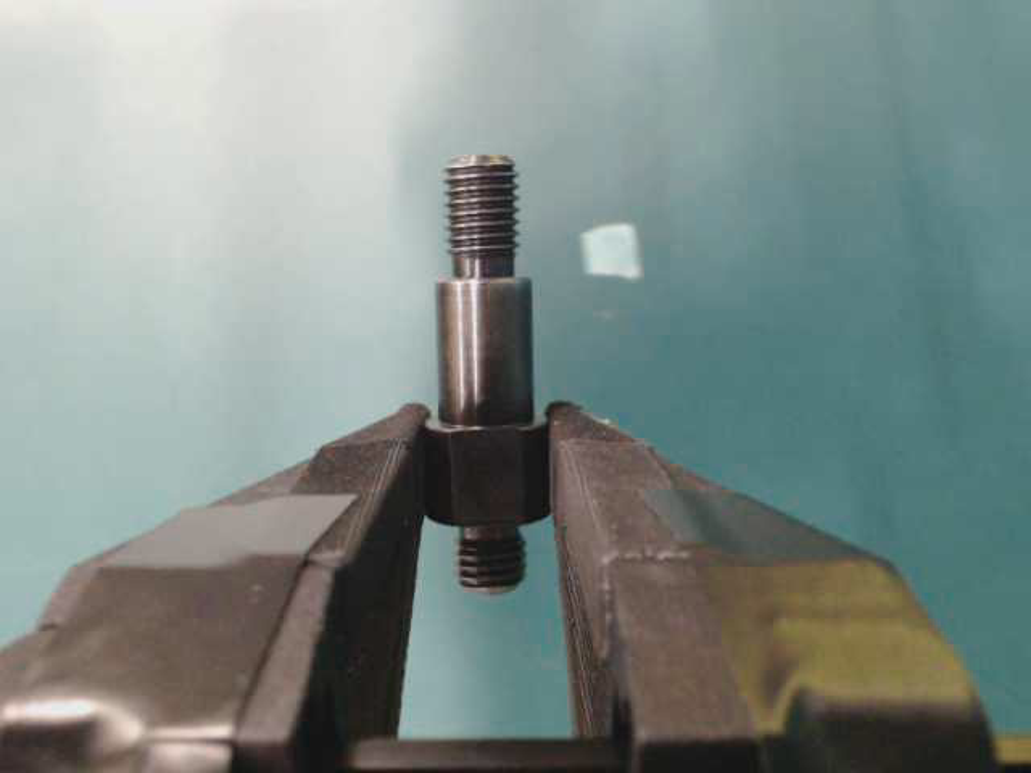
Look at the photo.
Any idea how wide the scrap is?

0.014 meters

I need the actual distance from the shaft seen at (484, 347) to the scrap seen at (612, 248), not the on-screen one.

That's roughly 0.102 meters.

